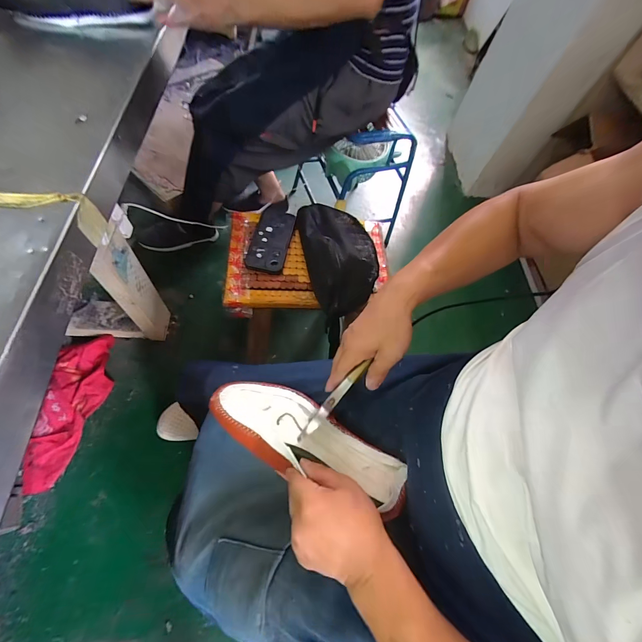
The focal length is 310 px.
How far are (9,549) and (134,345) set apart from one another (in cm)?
55.3

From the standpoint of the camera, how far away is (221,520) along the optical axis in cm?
41.5

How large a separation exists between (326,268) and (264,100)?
613mm

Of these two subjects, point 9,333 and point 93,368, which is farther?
point 93,368

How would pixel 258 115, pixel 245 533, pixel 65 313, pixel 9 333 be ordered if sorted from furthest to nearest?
pixel 258 115 → pixel 245 533 → pixel 65 313 → pixel 9 333

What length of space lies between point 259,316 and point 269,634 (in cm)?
58.2

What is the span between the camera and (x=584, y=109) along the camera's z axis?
114.2cm

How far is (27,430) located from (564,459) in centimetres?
45.2

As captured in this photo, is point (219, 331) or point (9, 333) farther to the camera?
point (219, 331)

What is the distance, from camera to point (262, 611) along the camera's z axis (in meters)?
0.354

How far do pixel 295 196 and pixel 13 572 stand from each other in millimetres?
1459

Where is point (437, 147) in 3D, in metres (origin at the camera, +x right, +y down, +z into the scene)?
(0.729, -1.086, 1.928)

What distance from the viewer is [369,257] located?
25.01 inches

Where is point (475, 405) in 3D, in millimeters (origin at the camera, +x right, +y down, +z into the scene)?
(155, 85, 309)

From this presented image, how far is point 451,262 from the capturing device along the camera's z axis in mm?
372

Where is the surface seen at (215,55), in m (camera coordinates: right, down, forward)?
(-0.692, -1.733, 2.012)

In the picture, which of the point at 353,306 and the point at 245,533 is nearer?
the point at 245,533

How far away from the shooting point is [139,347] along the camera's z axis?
38.78 inches

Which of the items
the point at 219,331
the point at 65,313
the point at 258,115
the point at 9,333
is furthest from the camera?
the point at 219,331

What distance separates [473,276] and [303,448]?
310 millimetres

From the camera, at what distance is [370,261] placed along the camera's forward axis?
624mm

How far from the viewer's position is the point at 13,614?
0.693 m

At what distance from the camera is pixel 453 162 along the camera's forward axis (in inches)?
67.62
